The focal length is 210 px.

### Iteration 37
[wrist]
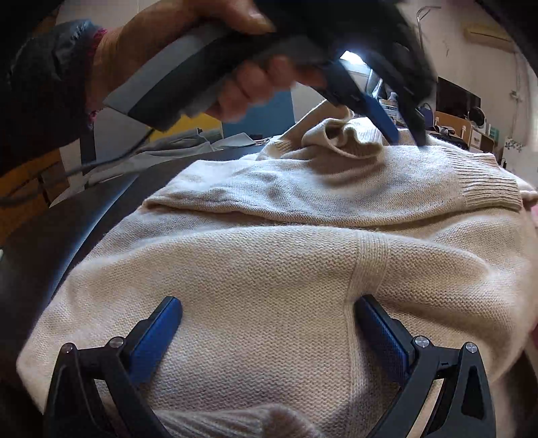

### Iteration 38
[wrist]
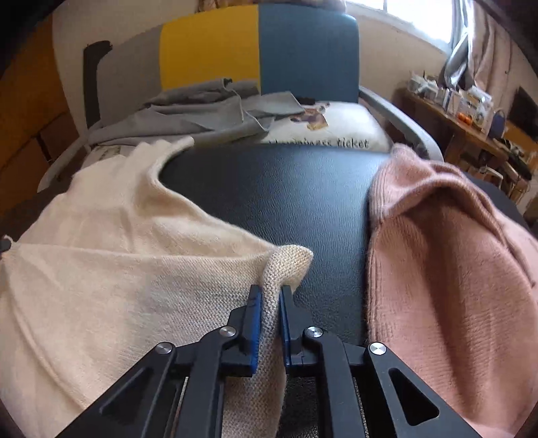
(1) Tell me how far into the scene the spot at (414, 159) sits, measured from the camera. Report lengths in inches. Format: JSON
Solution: {"value_in": 8.1}
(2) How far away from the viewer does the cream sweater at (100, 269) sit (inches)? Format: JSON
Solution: {"value_in": 5.4}
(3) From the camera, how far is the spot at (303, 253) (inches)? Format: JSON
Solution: {"value_in": 5.8}
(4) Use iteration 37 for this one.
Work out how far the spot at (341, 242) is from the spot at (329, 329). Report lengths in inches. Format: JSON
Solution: {"value_in": 1.9}
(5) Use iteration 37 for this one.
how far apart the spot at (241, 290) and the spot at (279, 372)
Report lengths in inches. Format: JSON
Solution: {"value_in": 1.9}
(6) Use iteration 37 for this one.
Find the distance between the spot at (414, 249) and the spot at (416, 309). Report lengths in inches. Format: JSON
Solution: {"value_in": 1.4}
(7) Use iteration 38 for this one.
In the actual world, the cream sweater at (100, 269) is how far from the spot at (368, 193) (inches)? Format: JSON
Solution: {"value_in": 11.0}
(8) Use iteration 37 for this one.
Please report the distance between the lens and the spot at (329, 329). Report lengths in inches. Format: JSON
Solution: {"value_in": 3.7}
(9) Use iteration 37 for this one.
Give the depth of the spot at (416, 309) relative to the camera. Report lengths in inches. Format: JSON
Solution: {"value_in": 3.6}
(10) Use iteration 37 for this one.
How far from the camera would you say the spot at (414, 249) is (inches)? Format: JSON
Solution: {"value_in": 3.9}
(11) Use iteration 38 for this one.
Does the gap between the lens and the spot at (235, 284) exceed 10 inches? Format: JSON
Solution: {"value": false}
